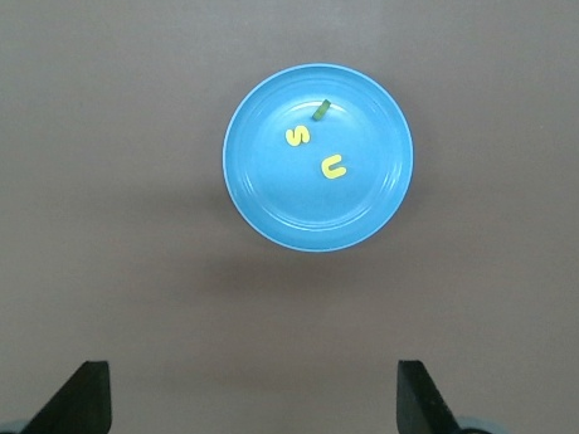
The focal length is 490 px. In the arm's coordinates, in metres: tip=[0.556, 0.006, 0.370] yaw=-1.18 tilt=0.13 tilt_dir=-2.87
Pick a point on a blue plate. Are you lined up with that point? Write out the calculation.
Blue plate: pixel (314, 205)
Where the gripper would land: (281, 170)
Error right in the image ≈ 0.035 m
Error up in the image ≈ -0.039 m
Image right, in the arm's axes = (cos(yaw), sin(yaw)) = (cos(-1.18), sin(-1.18)) = (0.381, -0.925)
Image up, in the arm's axes = (-sin(yaw), cos(yaw)) = (0.925, 0.381)
Move = error right * image right + error up * image up = 0.035 * (0.381, -0.925) + (-0.039) * (0.925, 0.381) = (-0.023, -0.047) m
New position = tip + move = (0.556, 0.006) + (-0.023, -0.047) = (0.533, -0.041) m
Distance to move = sqrt((-0.023)^2 + (-0.047)^2) = 0.052 m
Lined up (within 0.02 m)? 0.052 >= 0.02, so no
